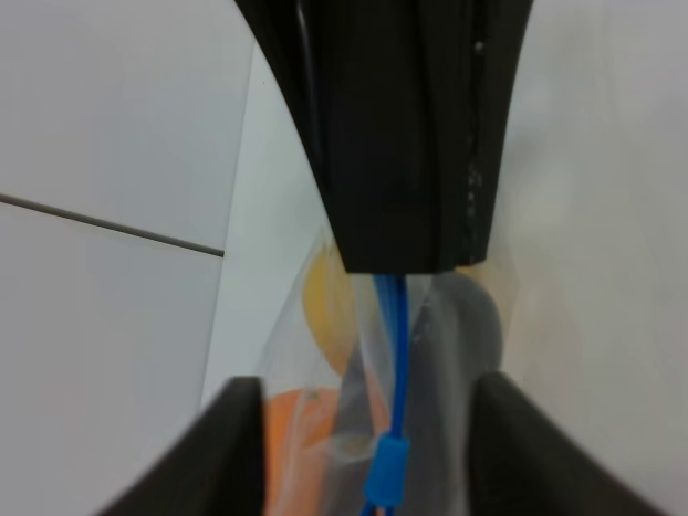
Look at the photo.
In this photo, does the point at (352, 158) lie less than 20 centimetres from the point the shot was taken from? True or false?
true
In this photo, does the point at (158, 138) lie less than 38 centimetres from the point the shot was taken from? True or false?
false
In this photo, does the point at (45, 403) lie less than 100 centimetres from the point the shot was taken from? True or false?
true
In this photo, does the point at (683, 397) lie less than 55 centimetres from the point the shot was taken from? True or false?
true
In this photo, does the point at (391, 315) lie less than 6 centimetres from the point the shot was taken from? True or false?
false
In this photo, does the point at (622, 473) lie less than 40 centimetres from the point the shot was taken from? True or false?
true
